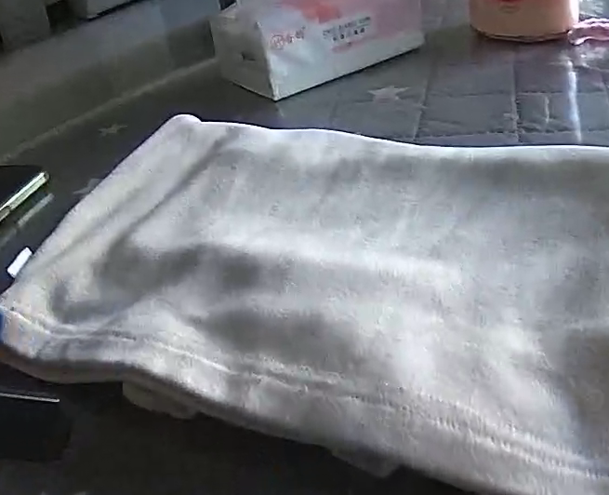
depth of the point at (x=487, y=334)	7.7 in
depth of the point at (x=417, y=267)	8.9 in
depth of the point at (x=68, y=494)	8.1 in
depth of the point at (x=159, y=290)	9.9 in
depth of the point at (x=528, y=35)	17.8 in
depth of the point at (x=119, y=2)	167.9 in
